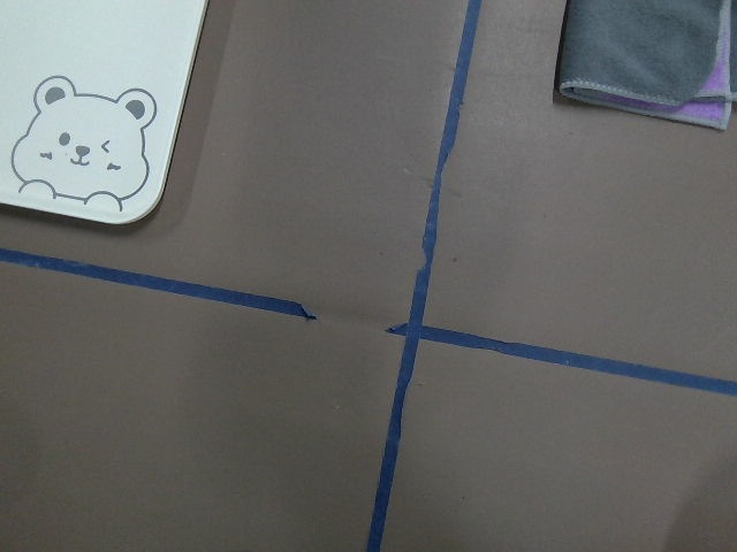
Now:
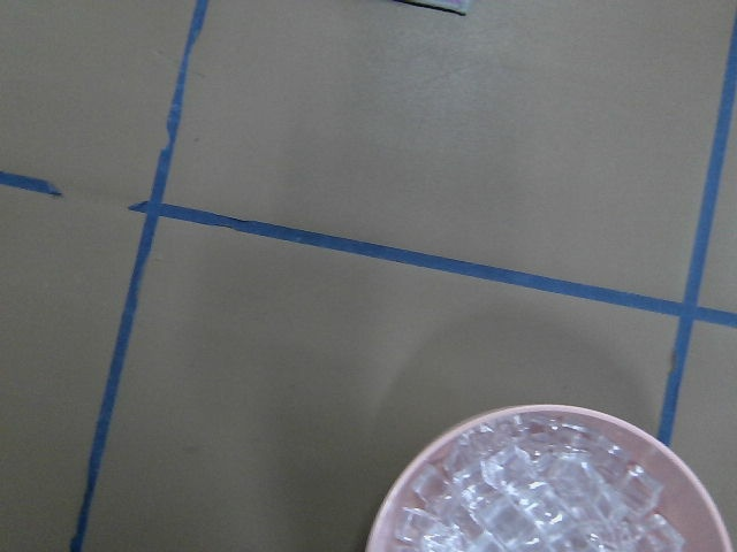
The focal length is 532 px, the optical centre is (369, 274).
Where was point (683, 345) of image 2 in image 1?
out of view
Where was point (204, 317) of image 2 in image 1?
[473, 446]
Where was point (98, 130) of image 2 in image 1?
[351, 251]
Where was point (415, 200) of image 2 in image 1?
[689, 319]
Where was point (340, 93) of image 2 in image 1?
[602, 210]
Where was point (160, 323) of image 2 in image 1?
[426, 453]
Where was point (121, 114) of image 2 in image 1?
[374, 234]
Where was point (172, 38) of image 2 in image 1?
[423, 156]
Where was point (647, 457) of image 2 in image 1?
out of view
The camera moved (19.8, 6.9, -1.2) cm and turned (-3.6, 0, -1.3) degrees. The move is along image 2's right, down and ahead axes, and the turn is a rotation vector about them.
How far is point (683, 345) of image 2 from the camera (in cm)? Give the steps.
In image 1: out of view, so can't triangulate
Depth ~ 38.6 cm
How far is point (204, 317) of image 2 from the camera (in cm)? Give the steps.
In image 1: (473, 446)
Lens distortion: small
Corrected for the turn = (473, 446) rotated by (3.6, 0, 1.3) degrees = (468, 412)
Shift in x = 468 - 204 = 264 px
Pixels from centre = 468 - 369 = 99 px
Depth = (focal length * move right - pixels from centre * move ahead) / shift = (532 * 19.8 - 99 * (-1.2)) / 264 = (10533.6 - (-118.8)) / 264 = 10652.4 / 264 = 40.4 cm
